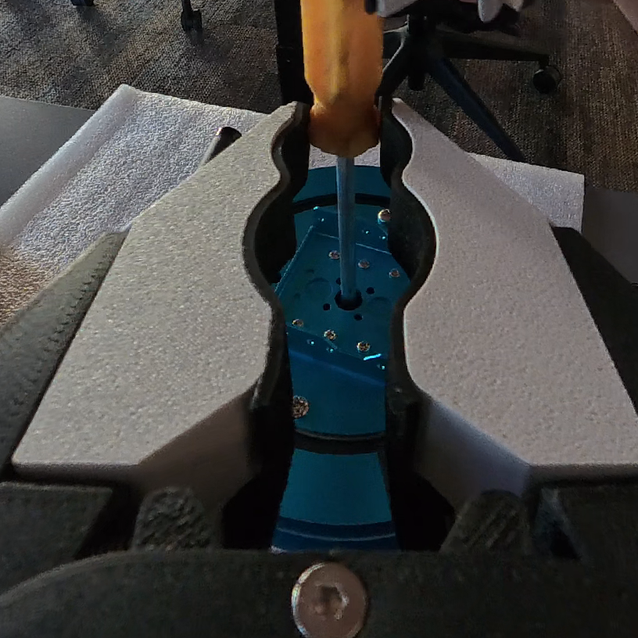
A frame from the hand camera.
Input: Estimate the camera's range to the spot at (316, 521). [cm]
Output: About 16.2 cm.
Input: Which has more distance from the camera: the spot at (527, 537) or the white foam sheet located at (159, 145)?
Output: Farther: the white foam sheet located at (159, 145)
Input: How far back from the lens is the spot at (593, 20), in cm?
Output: The camera is 159.4 cm from the spot at (593, 20).
